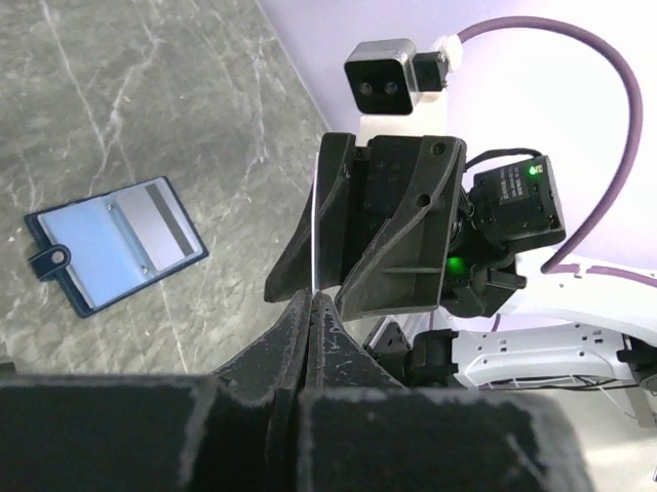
less depth (the spot at <383, 88> vs the spot at <279, 130>)	the spot at <383, 88>
the spot at <478, 39> distance to camera	658 mm
the spot at <581, 151> camera depth	665 mm
measured depth of the spot at <636, 331>	411 mm
the spot at <366, 192> camera distance	285 mm
the spot at <518, 344> depth value	543 mm
the spot at <581, 151> to the spot at <478, 39> dist	230 mm
